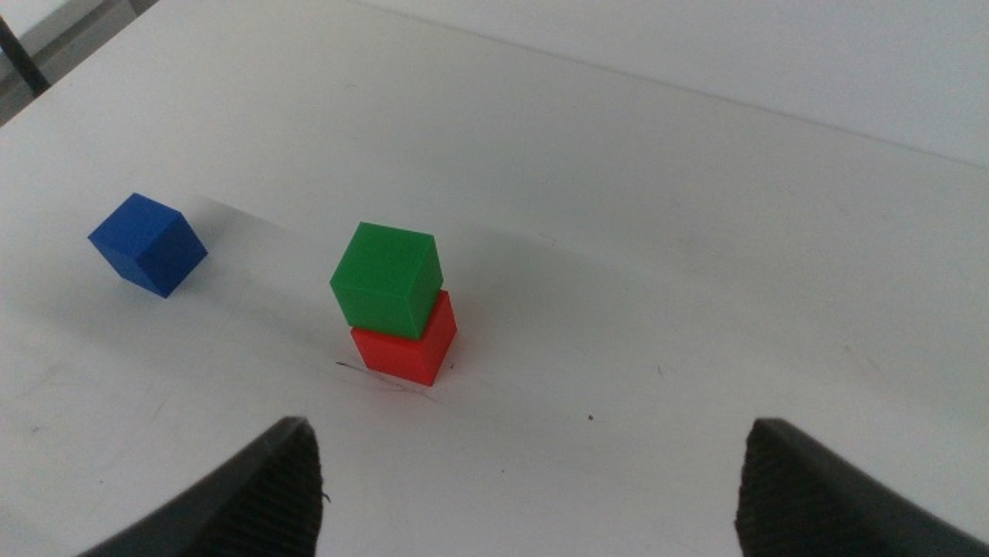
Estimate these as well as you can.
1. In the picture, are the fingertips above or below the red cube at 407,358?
below
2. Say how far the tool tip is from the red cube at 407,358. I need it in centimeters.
34.4 centimeters
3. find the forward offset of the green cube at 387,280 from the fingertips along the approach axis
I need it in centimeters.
28.4 centimeters
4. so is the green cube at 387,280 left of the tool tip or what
yes
